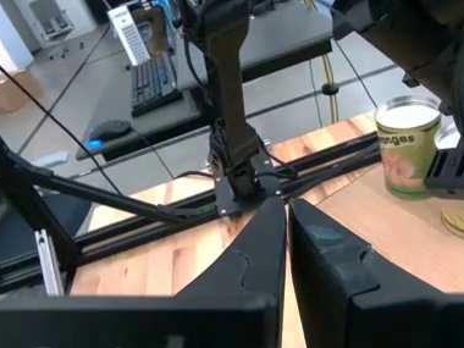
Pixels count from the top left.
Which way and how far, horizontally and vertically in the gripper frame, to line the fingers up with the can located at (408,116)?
It's 15.5 cm to the right and 6.4 cm down in the gripper's frame.
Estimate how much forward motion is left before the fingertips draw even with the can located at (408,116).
30.3 cm from the fingertips.
